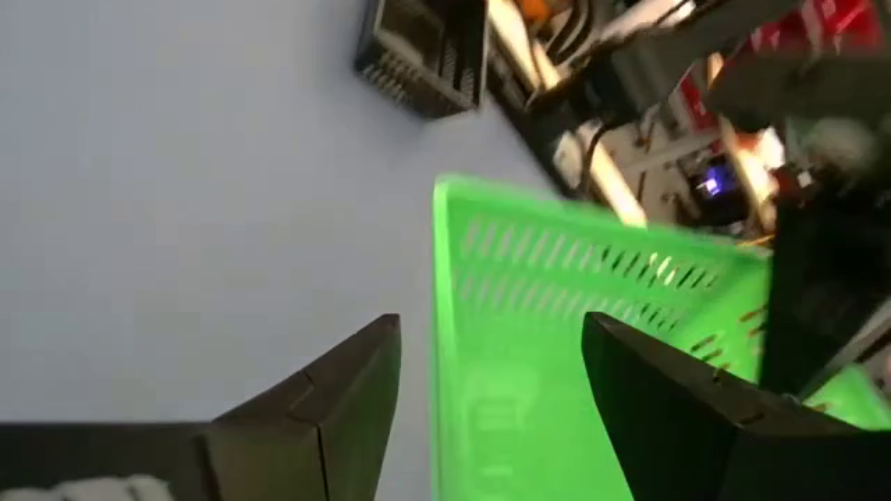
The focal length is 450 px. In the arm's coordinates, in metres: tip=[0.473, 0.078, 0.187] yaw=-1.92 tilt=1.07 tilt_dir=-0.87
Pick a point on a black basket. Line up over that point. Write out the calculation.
Black basket: pixel (419, 36)
Spot straight below the gripper: (218, 421)
Offset right in the image ≈ 0.085 m
Offset up in the image ≈ 0.353 m
Image right, in the arm's axes = (cos(yaw), sin(yaw)) = (cos(-1.92), sin(-1.92)) = (-0.342, -0.940)
Image up, in the arm's axes = (-sin(yaw), cos(yaw)) = (0.940, -0.342)
Move = offset right * image right + offset up * image up = 0.085 * (-0.342, -0.940) + 0.353 * (0.940, -0.342) = (0.303, -0.201) m
Goal = tip + move = (0.473, 0.078) + (0.303, -0.201) = (0.776, -0.123) m
Distance to move = sqrt(0.303^2 + (-0.201)^2) = 0.364 m
Lined up before moving (within 0.02 m)? 0.364 >= 0.02, so no
